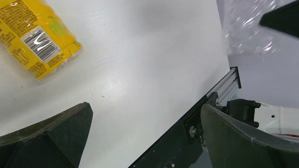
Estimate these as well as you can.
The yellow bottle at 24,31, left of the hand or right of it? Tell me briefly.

Left for the yellow bottle at 24,31.

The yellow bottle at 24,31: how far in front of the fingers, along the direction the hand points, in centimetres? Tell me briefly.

7.8 cm or so.

